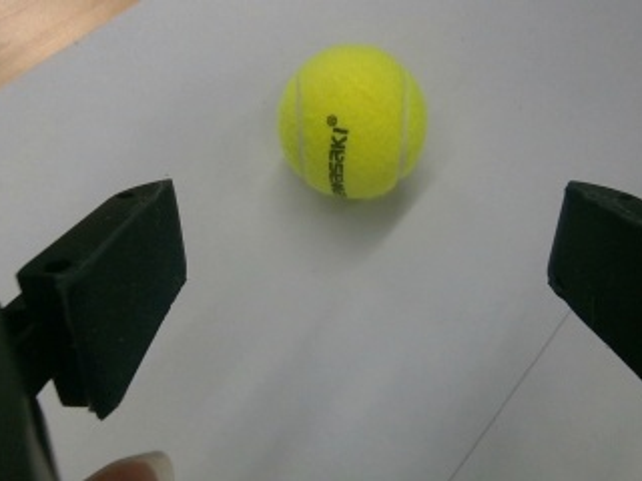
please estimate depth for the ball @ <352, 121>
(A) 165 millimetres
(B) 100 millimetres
A
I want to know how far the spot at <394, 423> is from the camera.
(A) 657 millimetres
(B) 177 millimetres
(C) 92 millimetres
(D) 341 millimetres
B
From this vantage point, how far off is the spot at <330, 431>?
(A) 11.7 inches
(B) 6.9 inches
B
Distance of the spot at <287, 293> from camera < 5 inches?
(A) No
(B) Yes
A
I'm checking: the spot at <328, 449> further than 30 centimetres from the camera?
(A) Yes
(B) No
B
